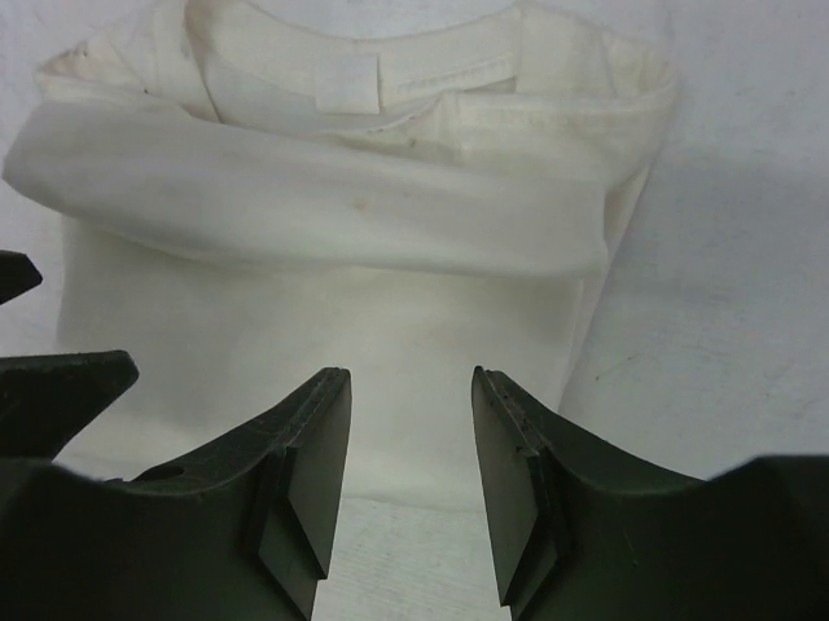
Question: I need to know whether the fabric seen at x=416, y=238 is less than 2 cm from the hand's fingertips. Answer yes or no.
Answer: No

